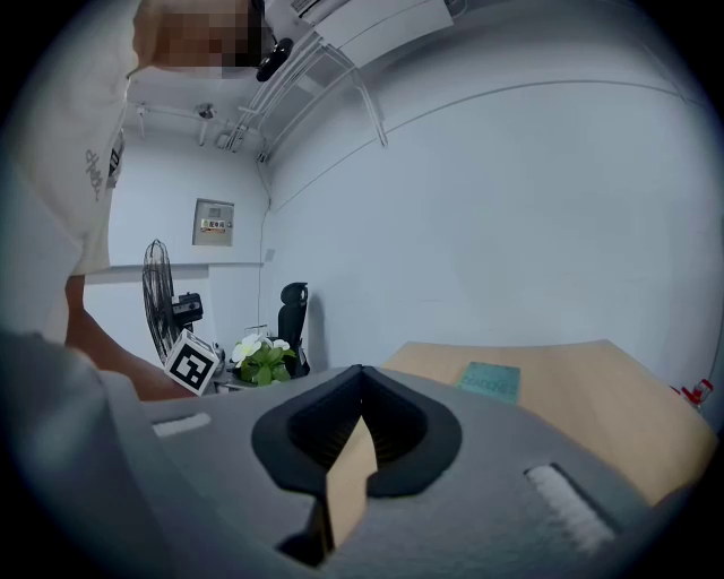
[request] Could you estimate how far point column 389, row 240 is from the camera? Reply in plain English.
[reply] I'd say 97.5 cm.
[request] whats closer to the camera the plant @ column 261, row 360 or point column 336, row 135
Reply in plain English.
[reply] The plant @ column 261, row 360 is the nearer one.
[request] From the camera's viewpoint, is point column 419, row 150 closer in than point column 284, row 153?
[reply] Yep
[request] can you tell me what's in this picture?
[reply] it's a fisheye view from a gripper in a white-walled room, with a light wooden-looking table, a teal item on it, a person at the left, and a fan, a black chair and a flowering plant in the background.
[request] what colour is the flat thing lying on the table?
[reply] it's a teal green colour.
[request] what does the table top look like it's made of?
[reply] it looks like light-coloured wood.
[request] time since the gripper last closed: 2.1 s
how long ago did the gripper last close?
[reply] 2.1 seconds ago
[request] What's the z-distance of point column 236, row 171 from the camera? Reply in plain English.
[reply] Its depth is about 159.8 cm.
